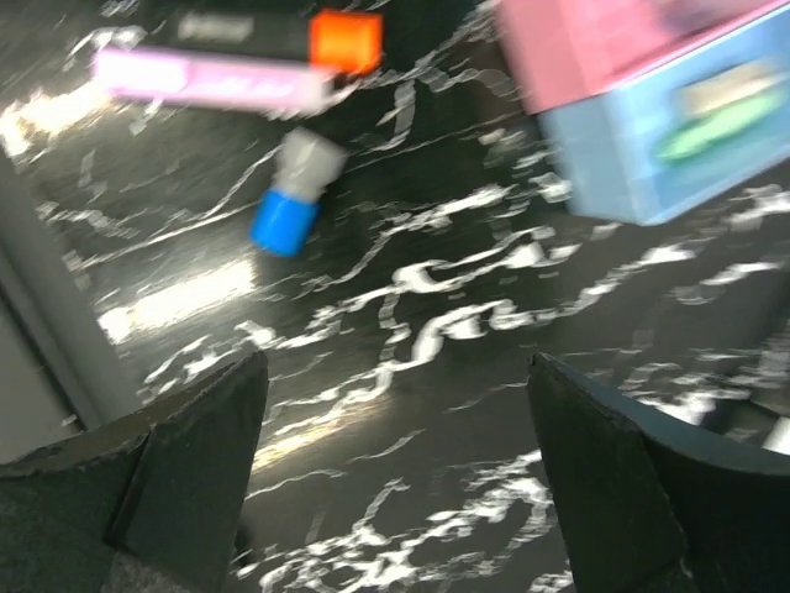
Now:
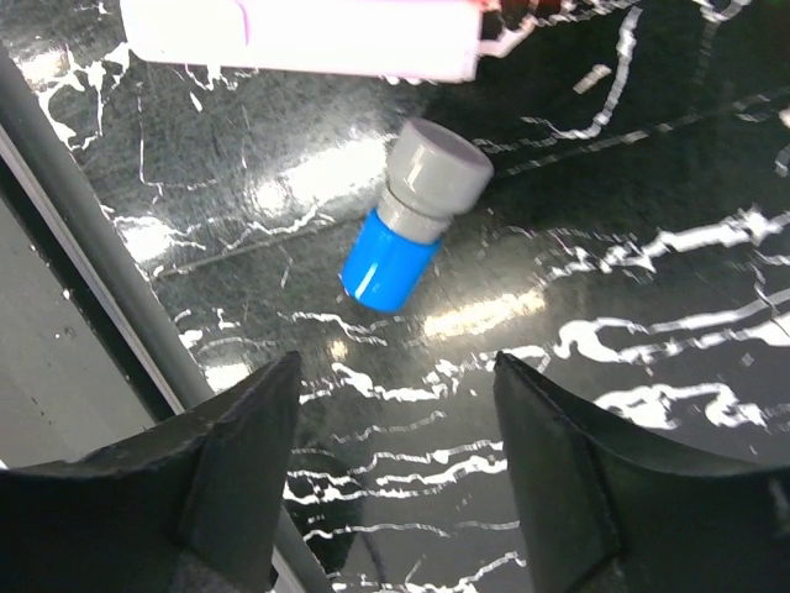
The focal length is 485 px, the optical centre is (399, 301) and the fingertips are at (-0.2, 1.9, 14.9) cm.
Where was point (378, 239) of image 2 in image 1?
[277, 202]
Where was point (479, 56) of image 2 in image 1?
[326, 102]
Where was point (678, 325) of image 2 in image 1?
[463, 262]
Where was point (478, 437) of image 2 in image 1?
[355, 372]
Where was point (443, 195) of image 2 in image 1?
[319, 171]
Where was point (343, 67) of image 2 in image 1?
[247, 102]
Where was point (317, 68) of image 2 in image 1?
[229, 104]
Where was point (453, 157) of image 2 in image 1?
[320, 147]
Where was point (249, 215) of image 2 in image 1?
[172, 208]
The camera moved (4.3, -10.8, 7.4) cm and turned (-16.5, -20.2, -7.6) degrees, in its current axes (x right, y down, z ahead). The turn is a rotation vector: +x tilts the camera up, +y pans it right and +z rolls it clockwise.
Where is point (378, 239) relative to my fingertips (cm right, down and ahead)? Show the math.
In image 1: (277, 202)
Lens distortion: small
With the camera's turn undone = (277, 202) rotated by (16.5, 20.2, 7.6) degrees = (473, 40)
Parallax in y = 40 - 239 = -199 px
Pixels from centre = 40 - 301 = -261 px
Depth = (focal length × move down - pixels from centre × move ahead) / parallax = (485 × (-10.8) - (-261) × 7.4) / (-199) = (-5238 - (-1931.4)) / (-199) = -3306.6 / (-199) = 16.6 cm
Right of the camera = (x - centre x) × depth / focal length = (378 - 399) × 16.6 / 485 = -0.7 cm
Down from the camera = (y - centre y) × depth / focal length = (239 - 301) × 16.6 / 485 = -2.1 cm
From the fingertips = (right, down, depth) - fingertips = (-0.7, -2.1, 16.6) - (-0.2, 1.9, 14.9) = (-0.5, -4.0, 1.7) cm
Between the fingers? no
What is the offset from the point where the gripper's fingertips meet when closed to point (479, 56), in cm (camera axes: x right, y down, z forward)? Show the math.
In image 1: (326, 102)
Lens distortion: small
With the camera's turn undone = (326, 102) rotated by (16.5, 20.2, 7.6) degrees = (546, -94)
Parallax in y = -94 - 56 = -150 px
Pixels from centre = -94 - 301 = -395 px
Depth = (focal length × move down - pixels from centre × move ahead) / parallax = (485 × (-10.8) - (-395) × 7.4) / (-150) = (-5238 - (-2923)) / (-150) = -2315 / (-150) = 15.4 cm
Right of the camera = (x - centre x) × depth / focal length = (479 - 399) × 15.4 / 485 = 2.5 cm
Down from the camera = (y - centre y) × depth / focal length = (56 - 301) × 15.4 / 485 = -7.8 cm
From the fingertips = (right, down, depth) - fingertips = (2.5, -7.8, 15.4) - (-0.2, 1.9, 14.9) = (2.7, -9.7, 0.5) cm
Between the fingers? no
